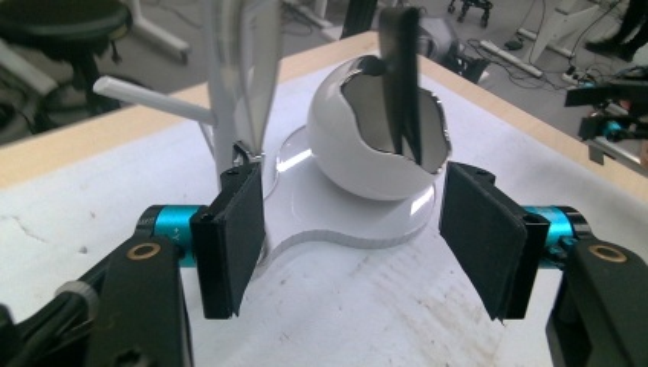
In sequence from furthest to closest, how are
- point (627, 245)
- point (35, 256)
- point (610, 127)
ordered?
point (627, 245) → point (610, 127) → point (35, 256)

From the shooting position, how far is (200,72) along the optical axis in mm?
1554

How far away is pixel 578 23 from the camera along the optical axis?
86.28 inches

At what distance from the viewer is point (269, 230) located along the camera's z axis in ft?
0.901

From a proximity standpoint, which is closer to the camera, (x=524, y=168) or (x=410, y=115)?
(x=410, y=115)

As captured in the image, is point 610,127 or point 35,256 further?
point 610,127

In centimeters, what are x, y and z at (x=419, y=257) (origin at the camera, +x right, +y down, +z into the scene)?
(8.6, 6.7, 30.0)

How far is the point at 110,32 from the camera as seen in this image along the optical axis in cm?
85.9

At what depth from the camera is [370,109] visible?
26.8 centimetres

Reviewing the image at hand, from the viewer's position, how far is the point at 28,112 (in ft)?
3.701

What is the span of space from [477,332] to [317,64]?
16.95 inches

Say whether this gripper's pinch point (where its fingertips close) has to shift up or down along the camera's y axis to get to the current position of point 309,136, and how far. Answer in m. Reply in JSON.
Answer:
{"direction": "up", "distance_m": 0.043}

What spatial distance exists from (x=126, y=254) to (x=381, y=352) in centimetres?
21.7

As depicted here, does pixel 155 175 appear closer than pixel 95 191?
No

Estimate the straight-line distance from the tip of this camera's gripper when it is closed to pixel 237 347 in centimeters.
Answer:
16.9

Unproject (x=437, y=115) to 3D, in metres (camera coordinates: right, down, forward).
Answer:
(0.108, -0.065, 0.316)

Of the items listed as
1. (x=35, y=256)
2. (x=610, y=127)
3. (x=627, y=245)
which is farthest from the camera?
(x=627, y=245)

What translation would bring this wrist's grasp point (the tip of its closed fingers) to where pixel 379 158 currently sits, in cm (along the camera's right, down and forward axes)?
(3.2, -2.1, 13.7)

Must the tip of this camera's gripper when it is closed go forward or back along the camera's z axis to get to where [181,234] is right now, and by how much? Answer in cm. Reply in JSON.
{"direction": "back", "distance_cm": 3.2}

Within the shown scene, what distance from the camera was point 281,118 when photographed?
15.57 inches

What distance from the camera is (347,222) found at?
0.967 feet

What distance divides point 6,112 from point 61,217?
1251 mm

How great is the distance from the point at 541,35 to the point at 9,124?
9.162 feet

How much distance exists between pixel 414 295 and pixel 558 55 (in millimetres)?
3078

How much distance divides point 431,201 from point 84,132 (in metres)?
0.362

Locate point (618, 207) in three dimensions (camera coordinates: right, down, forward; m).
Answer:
(0.369, 0.030, 0.413)

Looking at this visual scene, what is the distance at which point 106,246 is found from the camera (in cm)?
25.1
